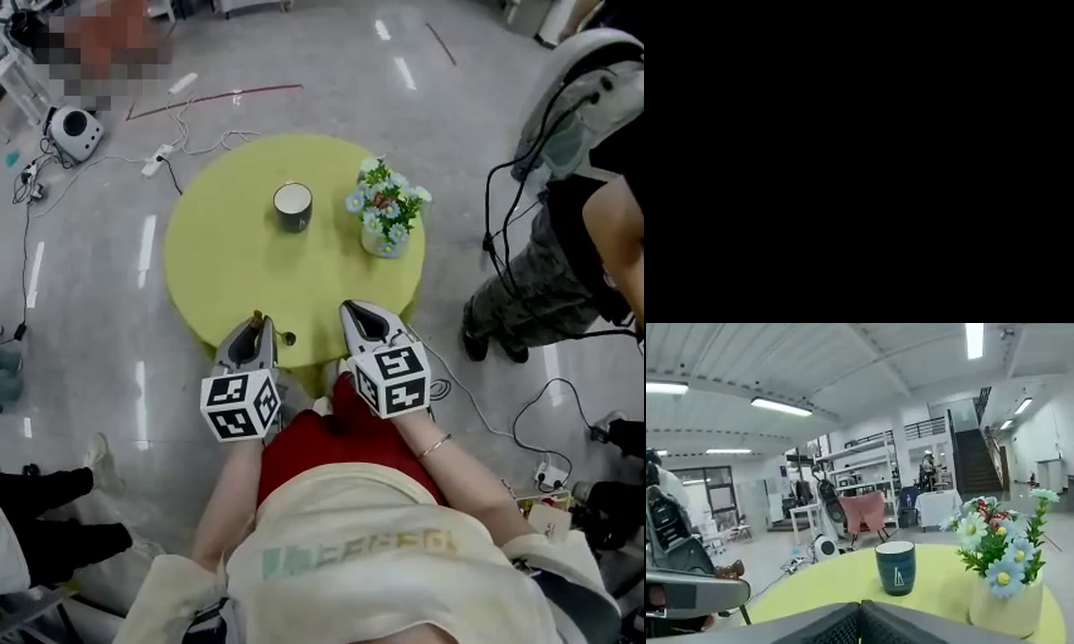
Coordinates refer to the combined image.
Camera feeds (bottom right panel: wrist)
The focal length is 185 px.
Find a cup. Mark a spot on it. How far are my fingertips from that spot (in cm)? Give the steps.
Where the fingertips would meet: pixel (848, 597), depth ≈ 10.7 cm
Cup: pixel (894, 566), depth ≈ 34.3 cm
Forward = object depth - fingertip depth = 34.3 - 10.7 = 23.6 cm
Right of the fingertips ≈ 7.3 cm
Down from the fingertips ≈ 5.4 cm
Straight-line distance = √(forward² + right² + down²) = √(23.6² + 7.3² + 5.4²) = 25.3 cm
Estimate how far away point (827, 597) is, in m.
0.410
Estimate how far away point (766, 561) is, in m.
3.286
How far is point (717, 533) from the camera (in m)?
5.121
